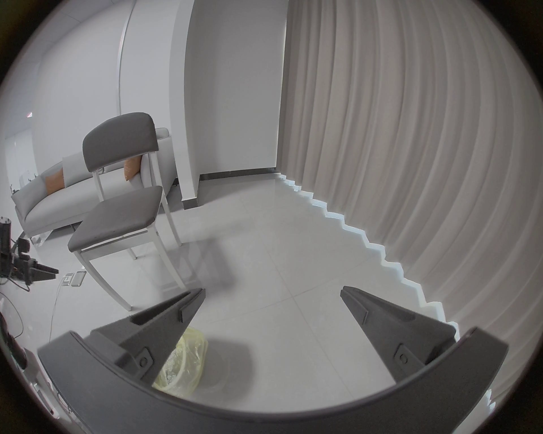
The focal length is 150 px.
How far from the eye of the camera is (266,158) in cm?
204.1

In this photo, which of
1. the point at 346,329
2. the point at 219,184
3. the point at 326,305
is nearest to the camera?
the point at 346,329

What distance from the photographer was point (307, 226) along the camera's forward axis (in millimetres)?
1130

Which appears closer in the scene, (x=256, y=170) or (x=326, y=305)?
(x=326, y=305)

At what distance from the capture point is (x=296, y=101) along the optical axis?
1380 mm

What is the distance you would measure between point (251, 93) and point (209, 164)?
1.062 m

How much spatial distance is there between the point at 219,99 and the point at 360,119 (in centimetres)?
154.2

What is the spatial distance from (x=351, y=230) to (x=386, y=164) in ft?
1.867

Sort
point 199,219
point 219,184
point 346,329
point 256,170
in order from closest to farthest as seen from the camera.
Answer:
point 346,329
point 199,219
point 219,184
point 256,170

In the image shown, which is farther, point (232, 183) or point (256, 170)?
point (256, 170)

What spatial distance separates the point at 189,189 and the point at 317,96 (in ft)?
4.737

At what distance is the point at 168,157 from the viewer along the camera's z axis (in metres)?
1.263

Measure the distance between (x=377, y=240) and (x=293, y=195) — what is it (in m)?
0.940

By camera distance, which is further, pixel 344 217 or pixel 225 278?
pixel 344 217

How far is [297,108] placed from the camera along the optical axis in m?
1.397

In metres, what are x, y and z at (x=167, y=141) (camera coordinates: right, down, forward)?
(-1.090, -0.788, 1.227)

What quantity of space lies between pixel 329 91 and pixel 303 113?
390 mm

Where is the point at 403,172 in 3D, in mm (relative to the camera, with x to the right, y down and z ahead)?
(751, -255, 641)

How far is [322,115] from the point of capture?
1136 millimetres

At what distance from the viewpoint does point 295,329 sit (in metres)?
0.519

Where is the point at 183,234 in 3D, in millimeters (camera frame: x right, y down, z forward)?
(-640, 123, 971)

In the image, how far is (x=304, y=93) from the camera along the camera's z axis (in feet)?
4.051

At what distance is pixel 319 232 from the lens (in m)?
1.074
